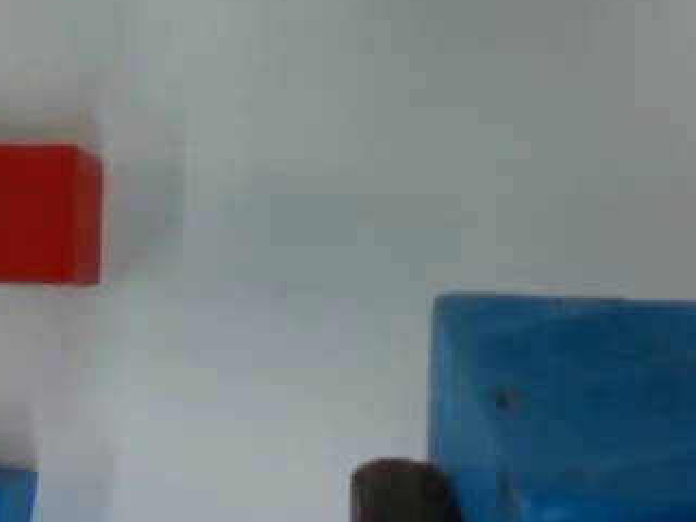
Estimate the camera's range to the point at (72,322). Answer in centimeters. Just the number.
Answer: 31.5
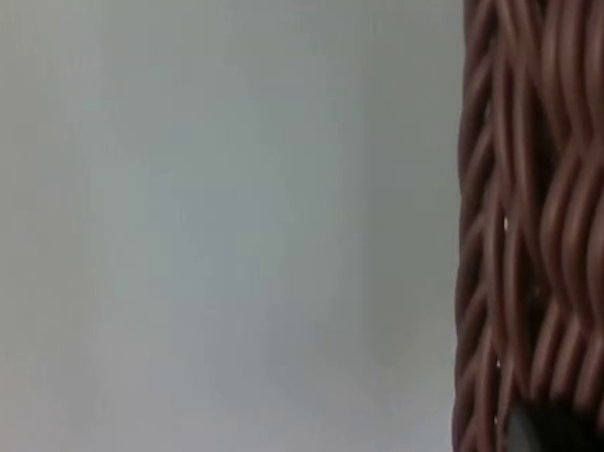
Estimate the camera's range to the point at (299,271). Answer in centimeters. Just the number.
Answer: 21.4
